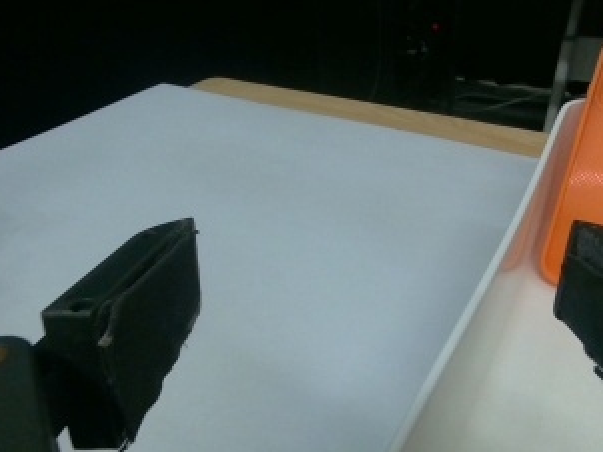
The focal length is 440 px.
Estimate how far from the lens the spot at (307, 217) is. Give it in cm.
35.2 cm
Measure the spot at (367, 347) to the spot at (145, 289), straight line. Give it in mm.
191 mm
